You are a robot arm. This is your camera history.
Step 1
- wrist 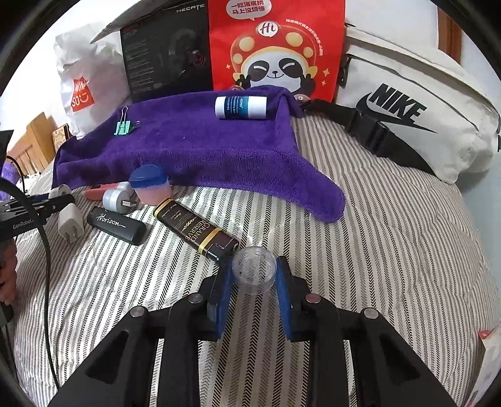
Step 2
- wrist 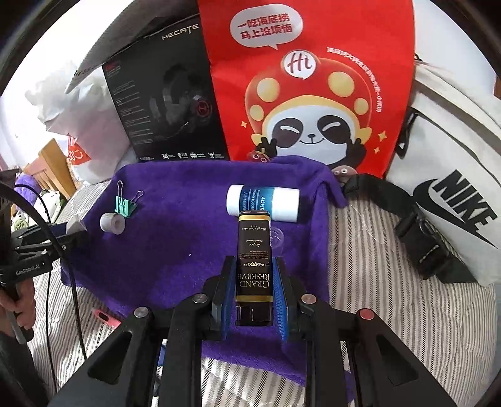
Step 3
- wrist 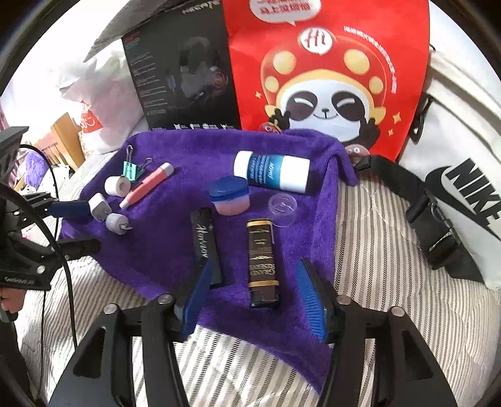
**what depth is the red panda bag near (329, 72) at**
Approximately 153 mm

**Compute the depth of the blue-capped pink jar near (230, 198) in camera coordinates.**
Approximately 169 mm

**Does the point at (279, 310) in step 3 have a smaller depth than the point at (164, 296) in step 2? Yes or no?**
Yes

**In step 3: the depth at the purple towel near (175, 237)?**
Approximately 180 mm

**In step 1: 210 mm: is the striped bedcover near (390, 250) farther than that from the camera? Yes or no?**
No

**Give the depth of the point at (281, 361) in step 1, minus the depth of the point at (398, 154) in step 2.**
-101 mm

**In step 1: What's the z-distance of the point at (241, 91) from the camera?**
Approximately 277 mm

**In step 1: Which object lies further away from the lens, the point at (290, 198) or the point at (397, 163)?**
The point at (397, 163)

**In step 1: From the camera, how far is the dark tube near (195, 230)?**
Approximately 134 mm

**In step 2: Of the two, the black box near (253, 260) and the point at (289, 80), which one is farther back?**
The point at (289, 80)

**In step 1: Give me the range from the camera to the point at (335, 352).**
Approximately 45 mm

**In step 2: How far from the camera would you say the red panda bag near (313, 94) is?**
Approximately 169 mm

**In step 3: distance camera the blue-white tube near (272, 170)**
Approximately 183 mm

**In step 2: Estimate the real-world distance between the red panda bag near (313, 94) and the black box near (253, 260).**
Approximately 175 mm

